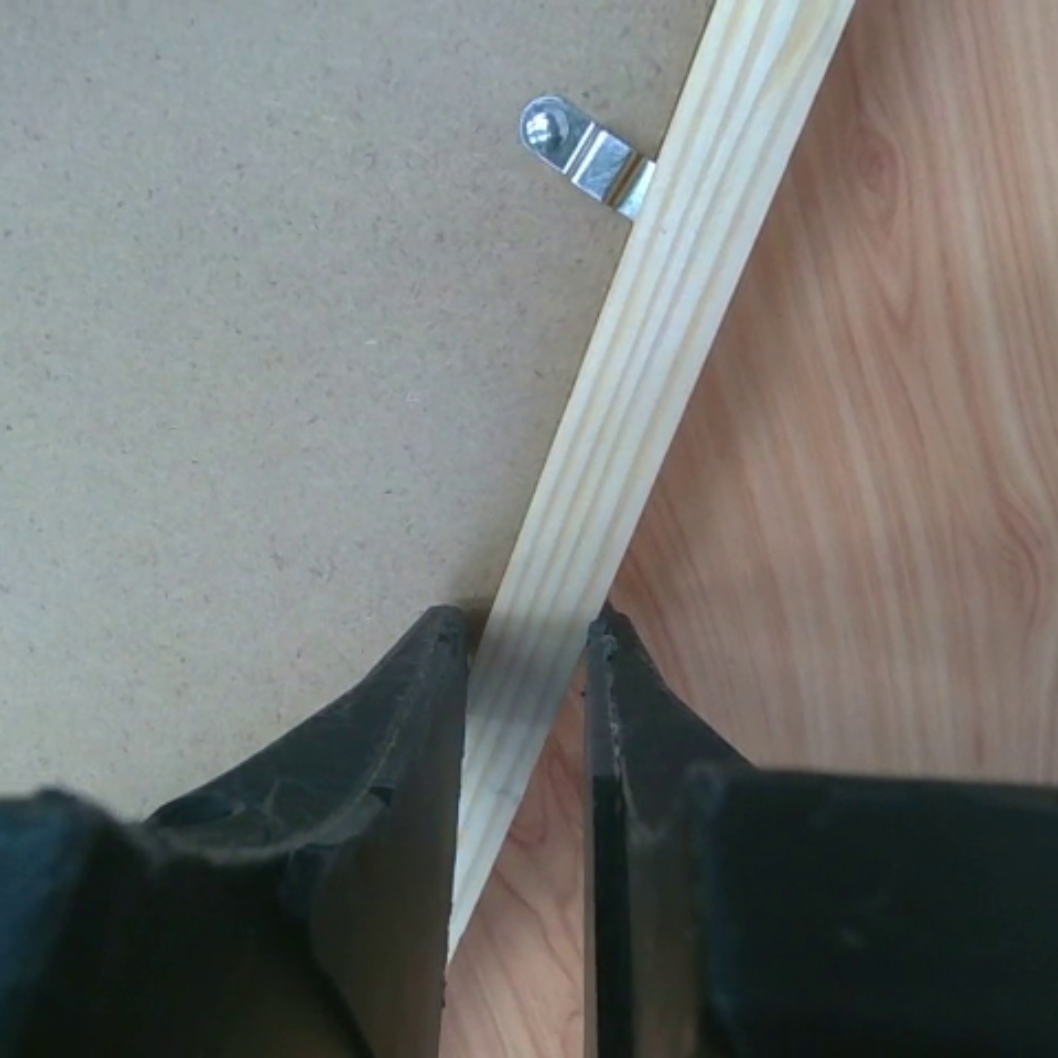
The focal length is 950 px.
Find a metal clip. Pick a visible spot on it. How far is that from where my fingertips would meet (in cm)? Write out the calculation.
Where the fingertips would meet: at (512, 638), depth: about 14.9 cm
Metal clip: at (569, 142), depth: about 12.3 cm
Forward = object depth - fingertip depth = 12.3 - 14.9 = -2.6 cm
Right of the fingertips: about 0.8 cm
Down from the fingertips: about -6.8 cm
Total distance = sqrt(forward^2 + right^2 + down^2) = sqrt((-2.6)^2 + 0.8^2 + (-6.8)^2) = 7.3 cm
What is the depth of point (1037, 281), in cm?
12.5
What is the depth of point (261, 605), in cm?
15.8
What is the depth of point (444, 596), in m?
0.15
